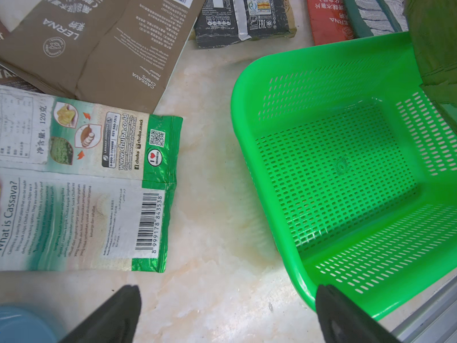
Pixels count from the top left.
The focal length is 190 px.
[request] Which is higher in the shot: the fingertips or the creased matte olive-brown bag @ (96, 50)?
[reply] The creased matte olive-brown bag @ (96, 50).
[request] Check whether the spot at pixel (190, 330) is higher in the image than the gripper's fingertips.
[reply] No.
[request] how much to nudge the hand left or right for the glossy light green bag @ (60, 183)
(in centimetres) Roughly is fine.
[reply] Left: 17 centimetres.
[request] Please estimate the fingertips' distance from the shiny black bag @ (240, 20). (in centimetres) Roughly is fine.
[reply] Around 34 centimetres.
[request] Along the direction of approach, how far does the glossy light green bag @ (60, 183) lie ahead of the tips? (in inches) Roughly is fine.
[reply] Around 5 inches.
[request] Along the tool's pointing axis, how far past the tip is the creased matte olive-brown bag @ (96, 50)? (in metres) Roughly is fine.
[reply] Around 0.21 metres.
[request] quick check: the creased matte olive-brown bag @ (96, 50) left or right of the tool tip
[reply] Left.
